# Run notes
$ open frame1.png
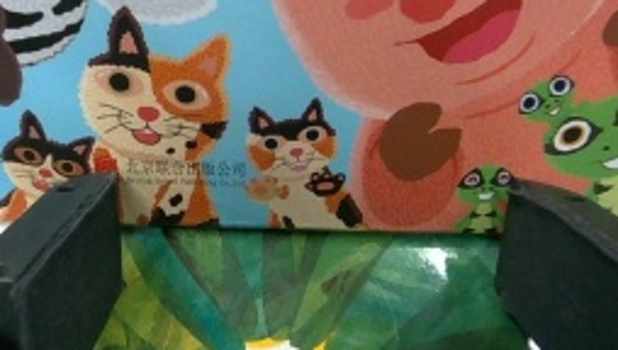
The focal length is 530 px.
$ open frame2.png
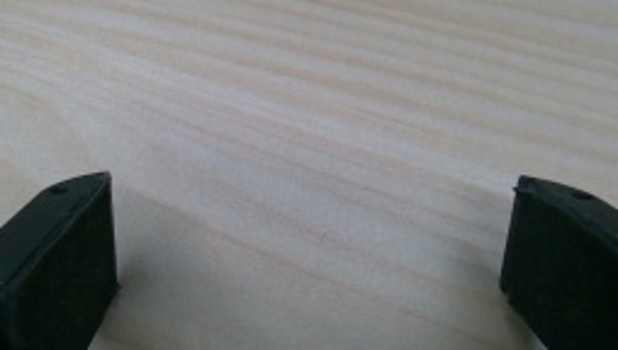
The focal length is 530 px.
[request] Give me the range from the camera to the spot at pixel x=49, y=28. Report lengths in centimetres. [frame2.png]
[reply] Around 12.9 cm.
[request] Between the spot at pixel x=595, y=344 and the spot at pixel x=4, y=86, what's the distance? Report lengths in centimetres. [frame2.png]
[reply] Around 12.7 cm.
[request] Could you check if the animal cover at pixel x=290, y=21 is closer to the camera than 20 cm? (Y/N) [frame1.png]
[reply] Y.
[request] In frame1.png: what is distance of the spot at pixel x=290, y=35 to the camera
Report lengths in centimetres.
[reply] Around 7.6 cm.
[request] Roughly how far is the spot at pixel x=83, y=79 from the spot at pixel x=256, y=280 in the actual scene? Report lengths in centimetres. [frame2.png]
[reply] Around 6.5 cm.
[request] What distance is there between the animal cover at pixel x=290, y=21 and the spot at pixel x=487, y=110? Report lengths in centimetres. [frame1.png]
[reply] Around 3.4 cm.
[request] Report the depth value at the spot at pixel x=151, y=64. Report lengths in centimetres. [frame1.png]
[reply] Around 7.7 cm.
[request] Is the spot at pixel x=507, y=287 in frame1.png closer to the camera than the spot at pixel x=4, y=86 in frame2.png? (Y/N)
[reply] Y.
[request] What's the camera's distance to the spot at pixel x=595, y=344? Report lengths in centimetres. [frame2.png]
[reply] Around 7.4 cm.
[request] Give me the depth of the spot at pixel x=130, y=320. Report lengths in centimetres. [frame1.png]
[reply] Around 9.2 cm.
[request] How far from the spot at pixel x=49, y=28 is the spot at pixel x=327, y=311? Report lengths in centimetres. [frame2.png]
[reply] Around 9.9 cm.
